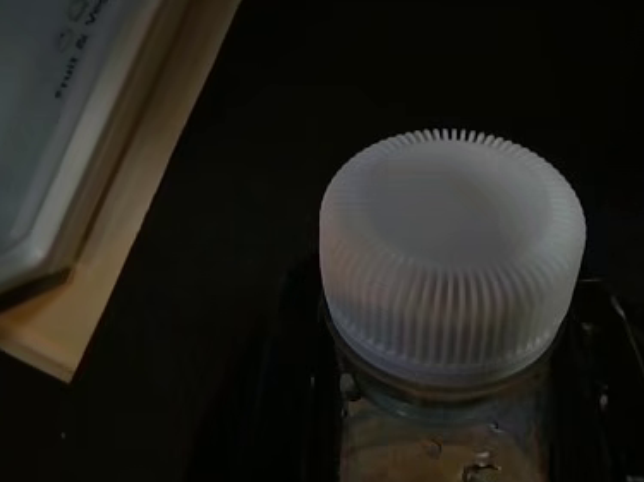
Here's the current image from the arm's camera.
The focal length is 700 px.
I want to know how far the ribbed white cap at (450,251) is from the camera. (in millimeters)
67 mm, roughly.
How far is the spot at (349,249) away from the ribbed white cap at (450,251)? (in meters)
My estimate is 0.010 m.
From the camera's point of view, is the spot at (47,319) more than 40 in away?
nope
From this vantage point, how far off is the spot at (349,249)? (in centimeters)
7.0 cm from the camera.
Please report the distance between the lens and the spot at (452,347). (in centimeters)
It's roughly 6.7 cm from the lens.
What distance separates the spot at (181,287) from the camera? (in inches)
Its depth is about 25.2 in.
